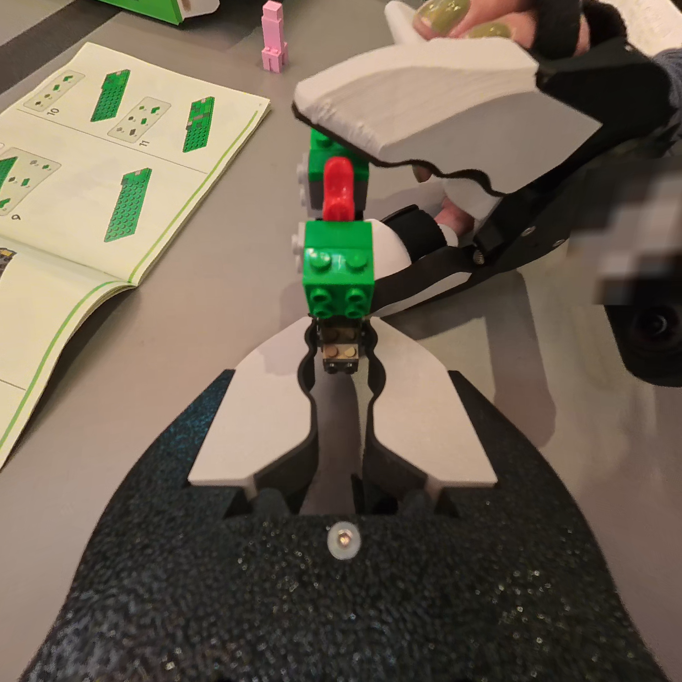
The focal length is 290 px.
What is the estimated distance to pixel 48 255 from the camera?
0.177 m

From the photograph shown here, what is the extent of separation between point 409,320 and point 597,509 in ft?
0.475

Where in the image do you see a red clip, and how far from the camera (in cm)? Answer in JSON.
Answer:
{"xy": [337, 188], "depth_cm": 6.8}

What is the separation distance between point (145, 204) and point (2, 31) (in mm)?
258

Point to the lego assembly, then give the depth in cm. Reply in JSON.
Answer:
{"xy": [337, 265], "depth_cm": 6.2}

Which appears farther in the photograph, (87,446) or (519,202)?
(87,446)

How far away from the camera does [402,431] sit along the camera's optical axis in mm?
74

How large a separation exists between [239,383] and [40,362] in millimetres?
135

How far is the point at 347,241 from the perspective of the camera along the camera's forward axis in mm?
64

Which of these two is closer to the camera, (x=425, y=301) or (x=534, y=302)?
(x=425, y=301)

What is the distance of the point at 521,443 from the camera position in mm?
71

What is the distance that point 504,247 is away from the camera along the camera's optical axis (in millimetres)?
137

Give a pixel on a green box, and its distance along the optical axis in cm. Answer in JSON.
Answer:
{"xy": [158, 9], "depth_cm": 27.3}

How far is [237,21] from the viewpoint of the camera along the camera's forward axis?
0.298 meters

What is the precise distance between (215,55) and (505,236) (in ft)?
1.081

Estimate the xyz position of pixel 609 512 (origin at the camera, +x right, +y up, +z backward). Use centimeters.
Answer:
(14.6, -9.3, -15.6)

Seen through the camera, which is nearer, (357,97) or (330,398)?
(357,97)

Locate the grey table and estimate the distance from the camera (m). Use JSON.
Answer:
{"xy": [221, 295], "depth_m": 0.184}

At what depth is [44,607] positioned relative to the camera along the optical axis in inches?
4.82

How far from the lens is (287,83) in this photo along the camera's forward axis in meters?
0.268

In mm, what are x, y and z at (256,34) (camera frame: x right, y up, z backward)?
(-86, 312, -292)

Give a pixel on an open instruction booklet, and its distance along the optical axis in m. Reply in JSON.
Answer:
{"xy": [111, 166], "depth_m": 0.212}
